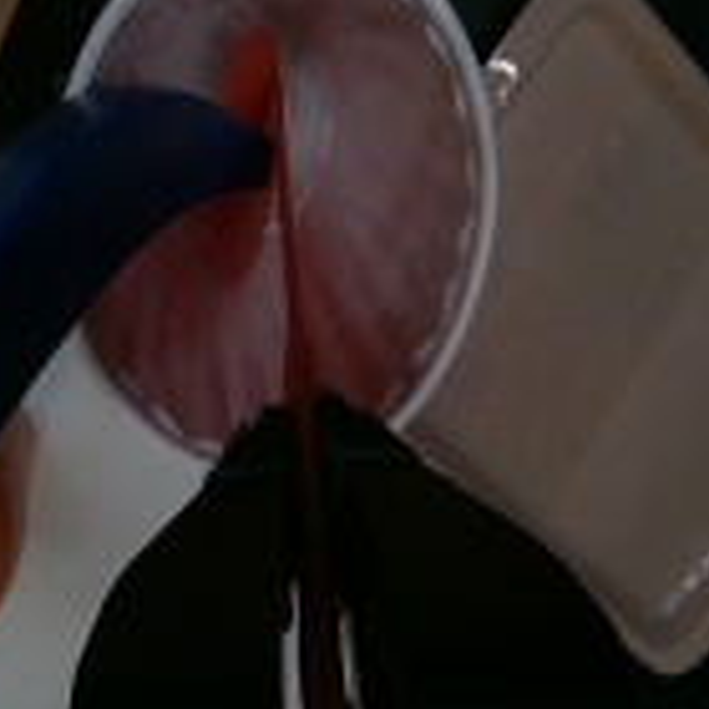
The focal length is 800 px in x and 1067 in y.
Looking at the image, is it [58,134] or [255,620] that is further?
[58,134]

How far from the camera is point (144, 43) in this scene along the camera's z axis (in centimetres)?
17.3

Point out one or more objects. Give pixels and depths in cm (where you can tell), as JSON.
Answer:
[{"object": "blue utensil", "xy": [63, 250], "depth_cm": 13.7}, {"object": "red cup", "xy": [321, 88], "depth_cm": 24.2}, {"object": "white lidded container", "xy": [686, 311], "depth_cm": 33.5}, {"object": "knife", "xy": [301, 362]}]

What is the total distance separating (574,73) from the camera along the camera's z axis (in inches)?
11.69

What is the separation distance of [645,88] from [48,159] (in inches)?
9.32

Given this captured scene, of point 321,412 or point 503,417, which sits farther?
point 503,417

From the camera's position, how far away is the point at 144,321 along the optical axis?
19.3 centimetres

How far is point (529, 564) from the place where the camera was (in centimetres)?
8.9

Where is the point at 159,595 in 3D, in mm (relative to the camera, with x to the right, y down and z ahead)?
(-21, 19, 83)

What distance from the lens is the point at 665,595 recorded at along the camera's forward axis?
37.2 centimetres

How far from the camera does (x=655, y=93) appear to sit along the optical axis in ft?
1.000

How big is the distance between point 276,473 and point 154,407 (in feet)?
0.274

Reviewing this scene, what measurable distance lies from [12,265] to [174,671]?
0.244ft

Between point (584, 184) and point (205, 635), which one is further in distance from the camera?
point (584, 184)

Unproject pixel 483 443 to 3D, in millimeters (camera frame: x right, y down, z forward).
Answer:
(51, 27, 330)

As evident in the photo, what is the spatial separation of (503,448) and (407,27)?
0.582 feet

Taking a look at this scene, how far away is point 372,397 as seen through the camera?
202 millimetres

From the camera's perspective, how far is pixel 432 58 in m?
0.183
